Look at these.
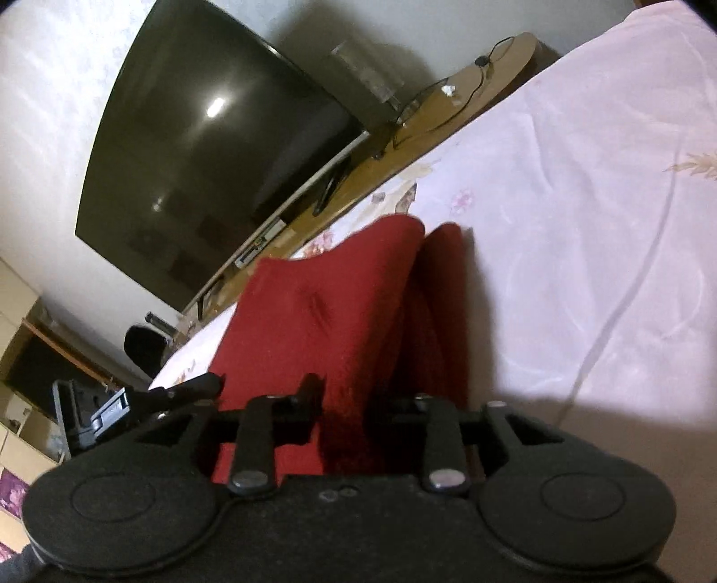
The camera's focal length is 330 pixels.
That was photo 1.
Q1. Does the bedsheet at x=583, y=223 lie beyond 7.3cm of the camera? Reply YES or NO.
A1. YES.

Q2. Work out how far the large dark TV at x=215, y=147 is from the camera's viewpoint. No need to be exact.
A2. Maybe 80cm.

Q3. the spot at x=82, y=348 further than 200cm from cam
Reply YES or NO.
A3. YES.

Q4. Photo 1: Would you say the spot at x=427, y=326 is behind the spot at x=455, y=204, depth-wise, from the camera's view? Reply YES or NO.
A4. NO.

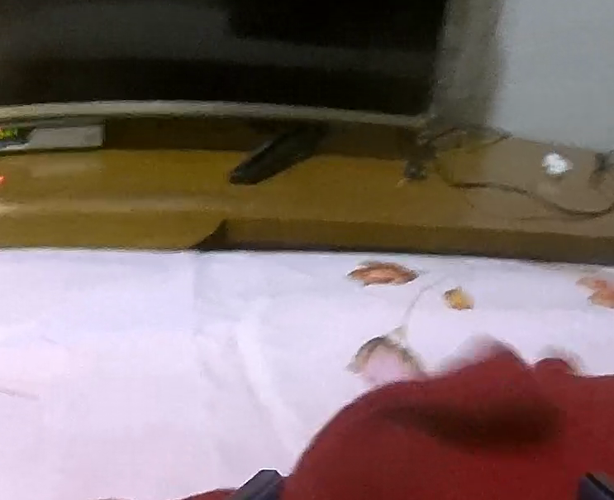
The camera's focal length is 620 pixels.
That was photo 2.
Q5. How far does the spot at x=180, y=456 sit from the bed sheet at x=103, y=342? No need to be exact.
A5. 7cm

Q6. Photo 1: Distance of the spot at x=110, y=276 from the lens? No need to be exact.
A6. Depth: 172cm.

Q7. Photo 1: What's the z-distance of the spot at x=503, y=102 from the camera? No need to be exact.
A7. Looks like 27cm.

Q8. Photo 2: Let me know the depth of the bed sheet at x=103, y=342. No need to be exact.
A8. 25cm.

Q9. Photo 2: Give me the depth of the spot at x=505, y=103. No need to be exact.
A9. It's about 103cm away.

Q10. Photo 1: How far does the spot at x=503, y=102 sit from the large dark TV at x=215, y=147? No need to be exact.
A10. It comes to 78cm.

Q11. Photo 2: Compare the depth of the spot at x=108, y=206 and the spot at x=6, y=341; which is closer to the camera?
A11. Should be the spot at x=6, y=341.

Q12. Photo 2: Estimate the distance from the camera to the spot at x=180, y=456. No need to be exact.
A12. Approximately 19cm.

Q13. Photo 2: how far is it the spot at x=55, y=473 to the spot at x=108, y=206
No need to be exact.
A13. The distance is about 47cm.

